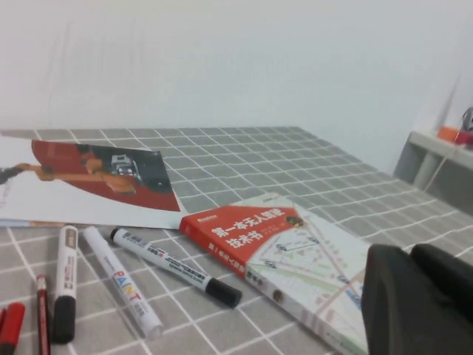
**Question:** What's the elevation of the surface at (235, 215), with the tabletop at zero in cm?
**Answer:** about 1.5 cm

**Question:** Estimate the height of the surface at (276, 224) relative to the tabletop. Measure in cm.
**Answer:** about 1.5 cm

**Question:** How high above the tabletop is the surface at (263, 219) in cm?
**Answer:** about 1.5 cm

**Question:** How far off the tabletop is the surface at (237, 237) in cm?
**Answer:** about 1.5 cm

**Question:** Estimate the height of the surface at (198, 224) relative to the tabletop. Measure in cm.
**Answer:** about 1.7 cm

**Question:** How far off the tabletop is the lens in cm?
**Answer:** about 25.5 cm

